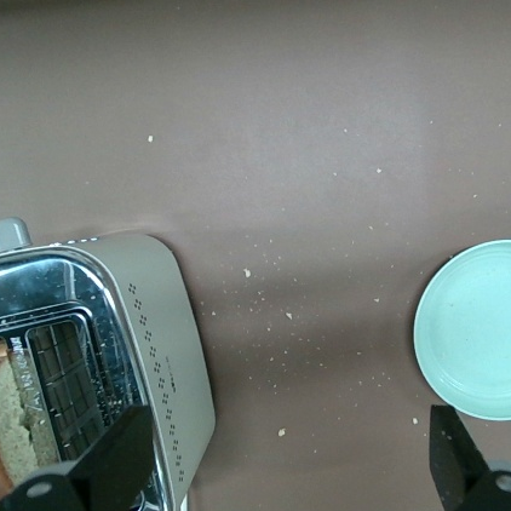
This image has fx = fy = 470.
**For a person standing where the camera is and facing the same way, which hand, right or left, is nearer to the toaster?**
left

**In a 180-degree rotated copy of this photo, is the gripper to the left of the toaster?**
yes

